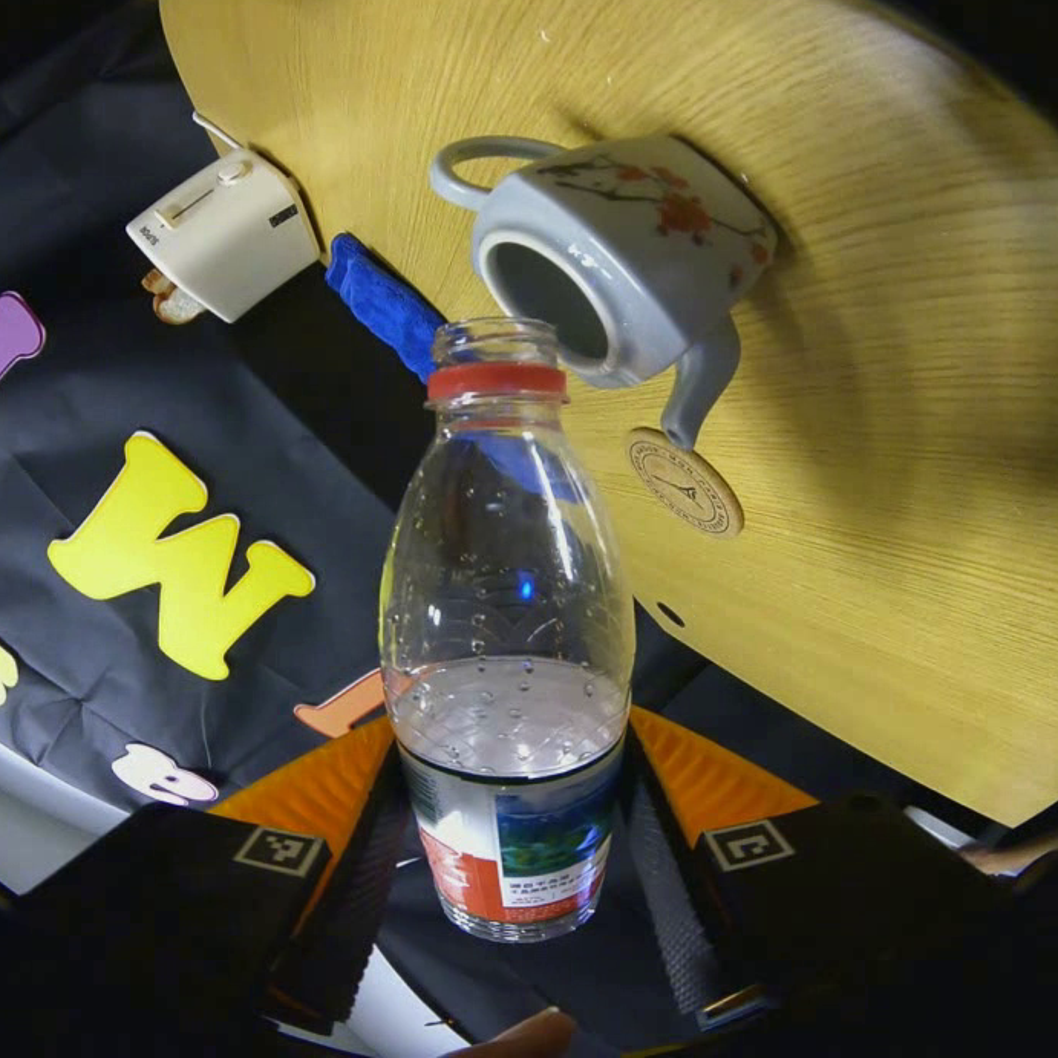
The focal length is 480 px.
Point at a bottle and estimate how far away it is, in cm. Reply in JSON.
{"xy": [504, 596], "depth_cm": 9.2}
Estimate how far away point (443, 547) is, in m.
0.094
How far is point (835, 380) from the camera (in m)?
0.128
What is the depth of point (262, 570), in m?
0.608
